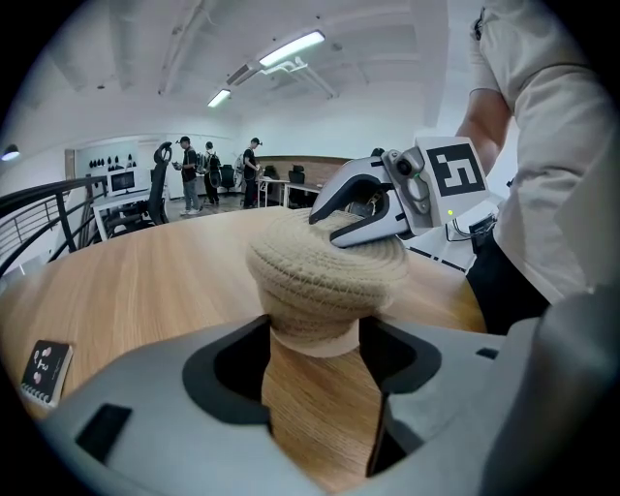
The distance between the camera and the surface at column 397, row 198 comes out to 5.7 inches.
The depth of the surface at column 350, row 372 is 4.6 inches.
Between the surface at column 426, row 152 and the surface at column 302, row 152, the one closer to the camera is the surface at column 426, row 152.
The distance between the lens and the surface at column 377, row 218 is 5.9 inches.
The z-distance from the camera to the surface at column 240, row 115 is 149.4 inches.
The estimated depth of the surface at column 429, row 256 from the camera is 89.8 inches.
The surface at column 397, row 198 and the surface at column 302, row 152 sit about 144.7 inches from each other.
